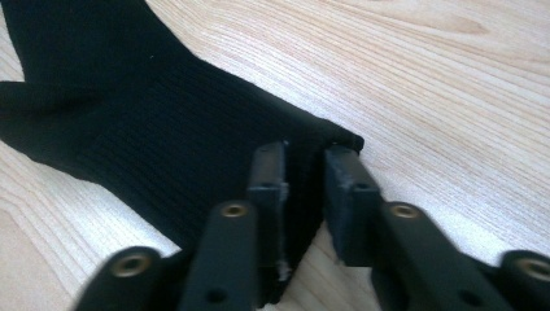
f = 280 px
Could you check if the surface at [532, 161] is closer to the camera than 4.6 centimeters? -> No.
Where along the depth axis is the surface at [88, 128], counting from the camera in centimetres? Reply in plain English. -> It's about 12.0 centimeters away.
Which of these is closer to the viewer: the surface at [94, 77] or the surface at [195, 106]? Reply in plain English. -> the surface at [195, 106]
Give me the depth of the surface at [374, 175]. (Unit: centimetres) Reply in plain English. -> Estimated at 12.0 centimeters.
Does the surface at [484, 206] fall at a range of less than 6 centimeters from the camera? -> No.
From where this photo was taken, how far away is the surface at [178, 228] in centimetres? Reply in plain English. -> 9.6 centimeters or so.
